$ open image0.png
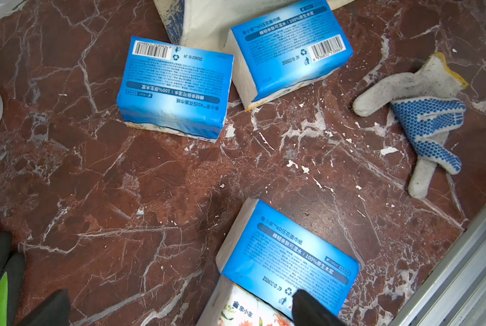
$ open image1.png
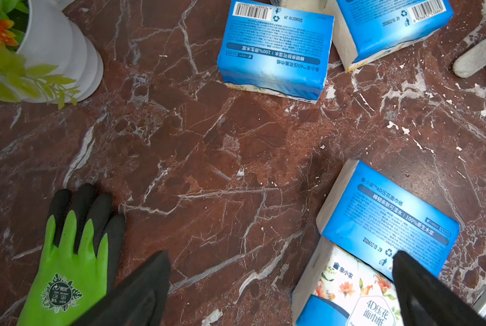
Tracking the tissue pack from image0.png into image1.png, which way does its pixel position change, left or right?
right
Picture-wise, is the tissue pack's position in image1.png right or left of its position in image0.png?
right
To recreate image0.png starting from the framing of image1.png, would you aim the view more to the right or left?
right
